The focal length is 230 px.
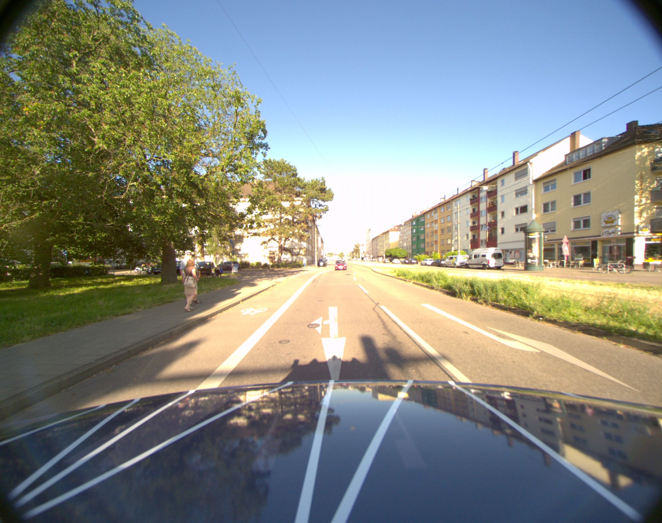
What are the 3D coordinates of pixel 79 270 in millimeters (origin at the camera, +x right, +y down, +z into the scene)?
(-22606, 529, 20759)

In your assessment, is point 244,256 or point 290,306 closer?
point 290,306

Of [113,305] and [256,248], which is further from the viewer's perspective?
[256,248]

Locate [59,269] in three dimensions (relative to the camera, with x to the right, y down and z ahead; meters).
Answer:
(-22.41, 0.44, 19.07)

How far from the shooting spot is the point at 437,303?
7.91m

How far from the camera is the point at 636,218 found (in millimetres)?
22959

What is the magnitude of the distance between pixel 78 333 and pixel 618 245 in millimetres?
41021

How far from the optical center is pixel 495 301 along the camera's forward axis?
269 inches

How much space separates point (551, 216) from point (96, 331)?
44.6 meters

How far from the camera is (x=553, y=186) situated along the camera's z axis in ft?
103

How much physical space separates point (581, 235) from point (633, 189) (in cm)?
623

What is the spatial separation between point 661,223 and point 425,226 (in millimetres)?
50949

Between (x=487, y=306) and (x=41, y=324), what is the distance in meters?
11.2

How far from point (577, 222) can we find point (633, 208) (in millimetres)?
6659

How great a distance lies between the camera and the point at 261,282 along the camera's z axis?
16304 millimetres

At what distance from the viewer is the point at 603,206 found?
25476mm

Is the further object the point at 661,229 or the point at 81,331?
the point at 661,229

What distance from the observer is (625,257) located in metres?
23.3

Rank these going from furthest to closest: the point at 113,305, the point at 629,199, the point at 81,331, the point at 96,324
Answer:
the point at 629,199 > the point at 113,305 > the point at 96,324 > the point at 81,331

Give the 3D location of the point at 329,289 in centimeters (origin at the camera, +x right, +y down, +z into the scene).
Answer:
(-18, 136, 1264)

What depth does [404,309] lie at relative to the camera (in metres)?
7.26

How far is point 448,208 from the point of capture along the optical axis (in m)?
58.9

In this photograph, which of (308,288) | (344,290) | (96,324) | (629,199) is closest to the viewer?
(96,324)
